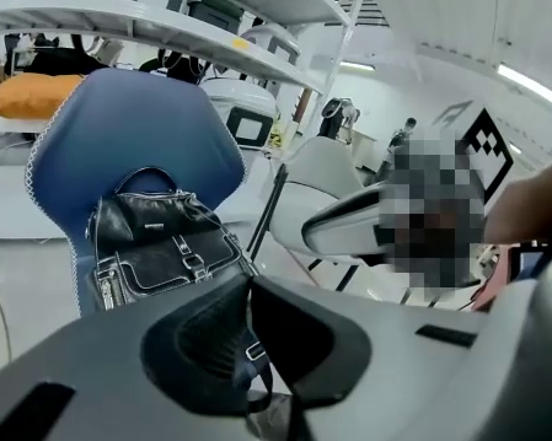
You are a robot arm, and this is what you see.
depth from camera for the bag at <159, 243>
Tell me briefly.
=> The distance between the lens and the bag at <159, 243> is 24.3 cm.
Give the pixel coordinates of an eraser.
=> This photo doesn't show any eraser.
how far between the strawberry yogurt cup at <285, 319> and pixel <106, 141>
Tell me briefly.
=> This image doesn't seem to have a strawberry yogurt cup in it.
